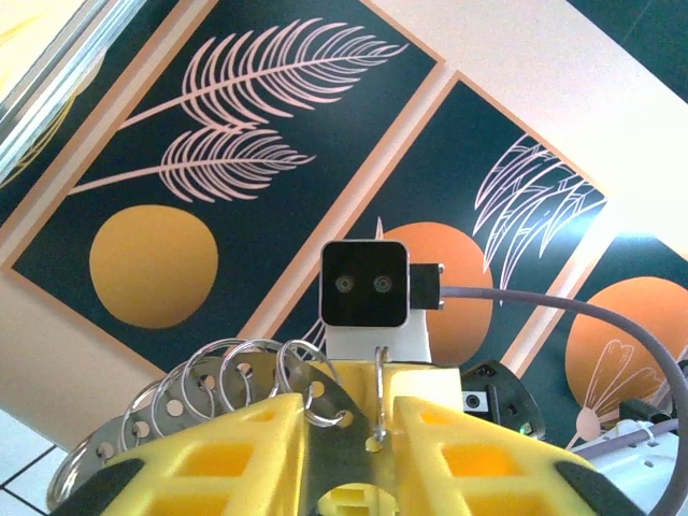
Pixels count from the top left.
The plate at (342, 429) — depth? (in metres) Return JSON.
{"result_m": 0.109}
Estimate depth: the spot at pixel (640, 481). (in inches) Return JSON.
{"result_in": 11.1}
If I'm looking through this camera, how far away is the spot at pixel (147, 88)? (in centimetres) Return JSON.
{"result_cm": 60.1}
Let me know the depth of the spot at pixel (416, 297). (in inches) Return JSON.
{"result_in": 8.1}
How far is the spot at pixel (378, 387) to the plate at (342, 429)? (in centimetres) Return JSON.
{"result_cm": 1.6}
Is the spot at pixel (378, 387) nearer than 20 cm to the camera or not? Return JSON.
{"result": true}
